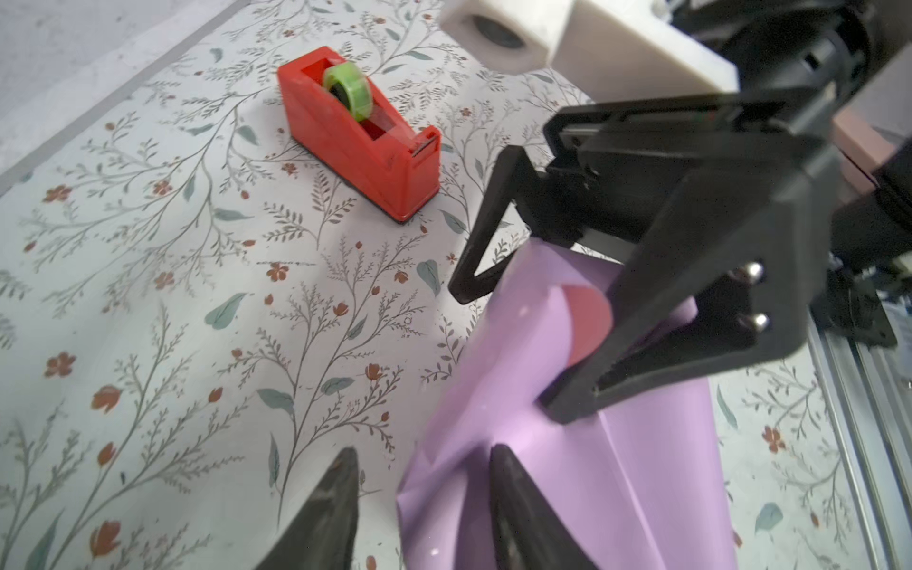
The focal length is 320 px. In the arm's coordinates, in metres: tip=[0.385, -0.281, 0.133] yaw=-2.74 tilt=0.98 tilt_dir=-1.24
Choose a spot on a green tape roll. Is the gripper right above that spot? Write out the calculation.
Green tape roll: pixel (346, 84)
Going straight down, the gripper lands at: (434, 462)
Error right in the picture ≈ -0.064 m
Error up in the picture ≈ 0.256 m
Picture right, in the arm's axes = (cos(yaw), sin(yaw)) = (cos(-2.74), sin(-2.74)) = (-0.920, -0.391)
Picture up, in the arm's axes = (-sin(yaw), cos(yaw)) = (0.391, -0.920)
Move = error right × picture right + error up × picture up = -0.064 × (-0.920, -0.391) + 0.256 × (0.391, -0.920) = (0.159, -0.210) m
New position = tip + move = (0.385, -0.281) + (0.159, -0.210) = (0.544, -0.491) m
Length of the move = √(0.159² + (-0.210)²) = 0.263 m
Lined up (within 0.02 m)? 0.263 ≥ 0.02, so no
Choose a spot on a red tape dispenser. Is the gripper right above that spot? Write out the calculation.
Red tape dispenser: pixel (359, 135)
Going straight down, the gripper lands at: (434, 462)
Error right in the picture ≈ -0.052 m
Error up in the picture ≈ 0.222 m
Picture right, in the arm's axes = (cos(yaw), sin(yaw)) = (cos(-2.74), sin(-2.74)) = (-0.920, -0.391)
Picture up, in the arm's axes = (-sin(yaw), cos(yaw)) = (0.391, -0.920)
Move = error right × picture right + error up × picture up = -0.052 × (-0.920, -0.391) + 0.222 × (0.391, -0.920) = (0.135, -0.184) m
New position = tip + move = (0.385, -0.281) + (0.135, -0.184) = (0.520, -0.465) m
Length of the move = √(0.135² + (-0.184)²) = 0.228 m
Lined up (within 0.02 m)? 0.228 ≥ 0.02, so no
